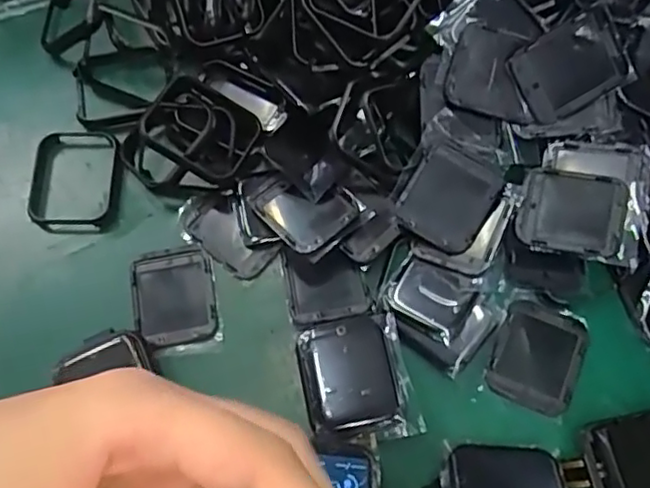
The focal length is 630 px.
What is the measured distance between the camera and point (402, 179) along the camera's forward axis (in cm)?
25.5

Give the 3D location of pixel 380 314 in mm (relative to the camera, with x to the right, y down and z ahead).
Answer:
(22, 27, 246)

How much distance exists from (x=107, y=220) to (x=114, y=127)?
0.04m

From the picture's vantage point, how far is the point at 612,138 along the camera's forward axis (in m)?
0.26

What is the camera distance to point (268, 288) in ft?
0.87

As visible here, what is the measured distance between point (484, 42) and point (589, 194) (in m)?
0.07

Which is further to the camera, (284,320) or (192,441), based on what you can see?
(284,320)

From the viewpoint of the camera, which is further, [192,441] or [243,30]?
[243,30]

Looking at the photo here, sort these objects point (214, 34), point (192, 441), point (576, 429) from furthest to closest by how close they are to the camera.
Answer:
point (214, 34) > point (576, 429) > point (192, 441)

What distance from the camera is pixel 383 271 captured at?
25.6cm

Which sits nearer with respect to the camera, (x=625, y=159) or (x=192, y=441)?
(x=192, y=441)

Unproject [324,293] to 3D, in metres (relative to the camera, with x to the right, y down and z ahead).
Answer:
(0.000, 0.021, 0.263)

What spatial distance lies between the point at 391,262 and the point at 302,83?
92 mm

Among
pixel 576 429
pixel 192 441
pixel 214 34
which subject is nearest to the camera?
pixel 192 441

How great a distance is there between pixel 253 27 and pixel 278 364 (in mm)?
143

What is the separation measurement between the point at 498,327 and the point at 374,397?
5.7 centimetres

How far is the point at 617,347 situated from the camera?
253 millimetres

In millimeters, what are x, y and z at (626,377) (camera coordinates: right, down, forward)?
(119, 53, 250)

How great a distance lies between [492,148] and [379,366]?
0.10m

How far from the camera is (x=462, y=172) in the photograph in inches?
10.12

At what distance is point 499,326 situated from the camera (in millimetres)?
247

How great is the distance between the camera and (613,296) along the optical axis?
0.841 feet

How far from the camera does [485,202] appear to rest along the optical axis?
0.26 meters
